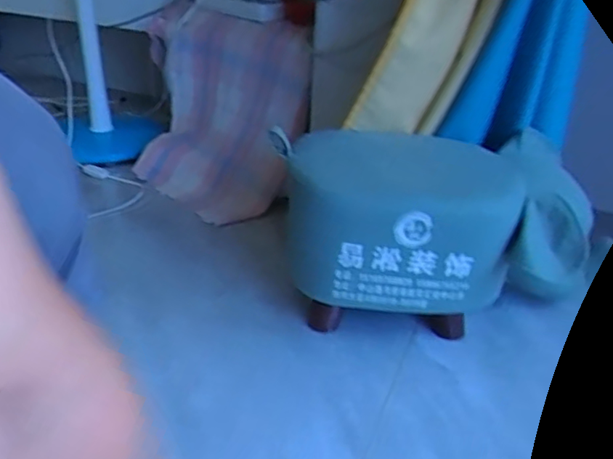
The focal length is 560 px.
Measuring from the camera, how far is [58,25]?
49.66 inches

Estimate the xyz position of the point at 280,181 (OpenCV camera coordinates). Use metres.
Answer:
(-0.047, -0.086, 1.008)

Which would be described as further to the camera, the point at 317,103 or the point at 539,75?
the point at 317,103

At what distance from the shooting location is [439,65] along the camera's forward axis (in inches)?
30.53

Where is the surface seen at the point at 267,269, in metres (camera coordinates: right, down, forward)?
(-0.063, 0.066, 0.908)

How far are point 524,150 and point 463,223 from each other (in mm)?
224

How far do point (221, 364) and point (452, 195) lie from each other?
35.8 centimetres

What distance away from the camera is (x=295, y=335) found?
773 millimetres

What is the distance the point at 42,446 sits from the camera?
23.1 centimetres

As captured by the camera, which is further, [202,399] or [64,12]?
[64,12]

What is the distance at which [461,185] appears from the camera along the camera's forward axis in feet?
2.221

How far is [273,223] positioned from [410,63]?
366mm

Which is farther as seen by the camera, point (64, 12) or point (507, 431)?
point (64, 12)

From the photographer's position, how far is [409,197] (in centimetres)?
65.8

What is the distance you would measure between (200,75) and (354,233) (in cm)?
66.9

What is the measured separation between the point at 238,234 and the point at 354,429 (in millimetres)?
460

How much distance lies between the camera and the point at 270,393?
2.207 feet

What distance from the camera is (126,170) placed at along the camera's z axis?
120.6 cm

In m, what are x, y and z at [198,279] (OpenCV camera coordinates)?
(-0.179, 0.082, 0.925)

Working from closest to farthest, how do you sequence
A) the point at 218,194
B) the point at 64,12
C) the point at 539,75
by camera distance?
the point at 539,75
the point at 218,194
the point at 64,12

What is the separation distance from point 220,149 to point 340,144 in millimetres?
415

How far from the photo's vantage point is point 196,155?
3.796 feet

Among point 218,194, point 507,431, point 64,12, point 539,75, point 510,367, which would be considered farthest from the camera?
point 64,12
